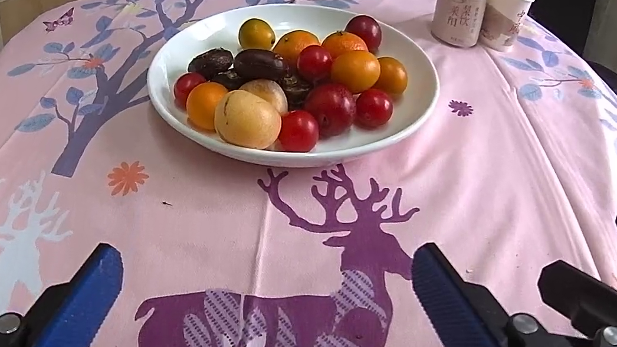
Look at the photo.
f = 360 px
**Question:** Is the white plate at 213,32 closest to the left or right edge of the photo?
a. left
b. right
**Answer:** a

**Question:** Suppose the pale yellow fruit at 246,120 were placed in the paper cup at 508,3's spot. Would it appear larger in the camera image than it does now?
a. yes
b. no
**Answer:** b

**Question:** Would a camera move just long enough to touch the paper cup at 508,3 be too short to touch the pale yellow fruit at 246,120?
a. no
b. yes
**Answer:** a

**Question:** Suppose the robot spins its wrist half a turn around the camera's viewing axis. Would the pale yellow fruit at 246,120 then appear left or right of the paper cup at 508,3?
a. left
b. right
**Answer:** b

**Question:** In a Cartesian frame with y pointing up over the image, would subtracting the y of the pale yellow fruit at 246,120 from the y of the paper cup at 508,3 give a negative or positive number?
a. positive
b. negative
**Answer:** a

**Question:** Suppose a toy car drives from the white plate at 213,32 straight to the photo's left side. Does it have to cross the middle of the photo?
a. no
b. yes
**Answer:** a

